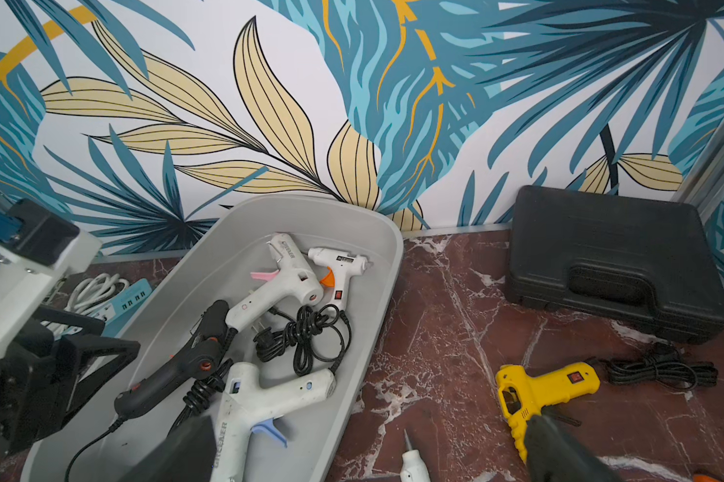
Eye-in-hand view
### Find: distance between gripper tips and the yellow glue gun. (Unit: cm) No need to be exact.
36

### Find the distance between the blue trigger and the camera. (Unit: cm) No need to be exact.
39

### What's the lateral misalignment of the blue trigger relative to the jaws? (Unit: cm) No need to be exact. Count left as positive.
+13

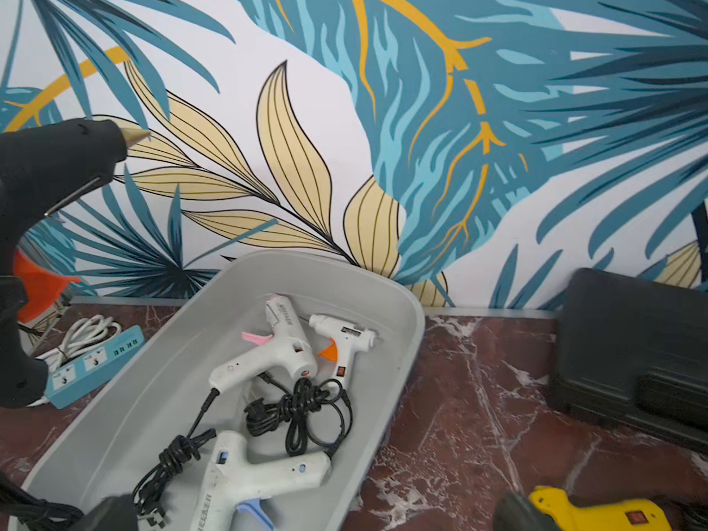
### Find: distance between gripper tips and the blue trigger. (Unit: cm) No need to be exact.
37

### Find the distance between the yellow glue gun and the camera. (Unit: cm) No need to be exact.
35

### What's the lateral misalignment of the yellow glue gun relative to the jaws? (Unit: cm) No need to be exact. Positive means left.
-29

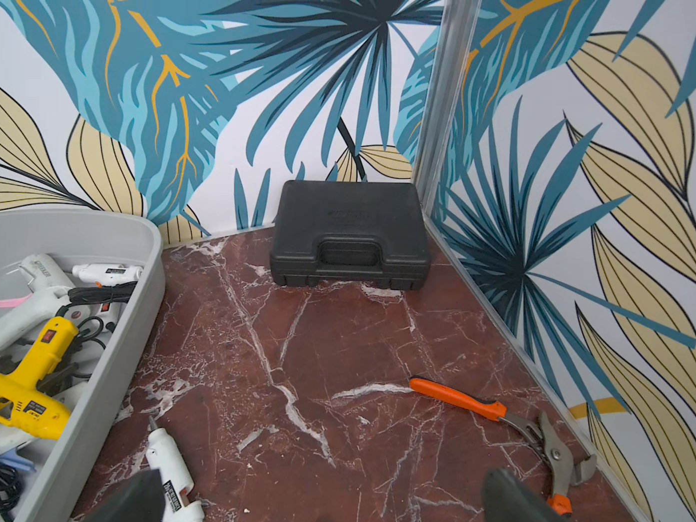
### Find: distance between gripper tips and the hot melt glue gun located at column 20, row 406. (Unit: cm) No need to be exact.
41

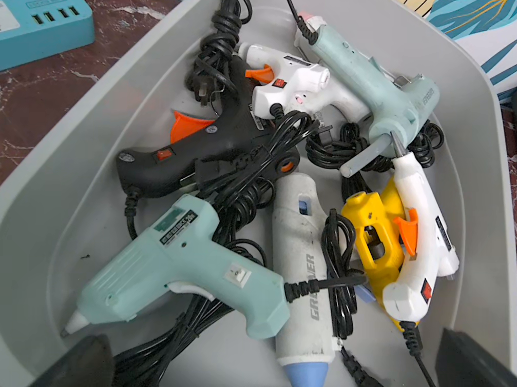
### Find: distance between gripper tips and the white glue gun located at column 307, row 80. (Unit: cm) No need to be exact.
27

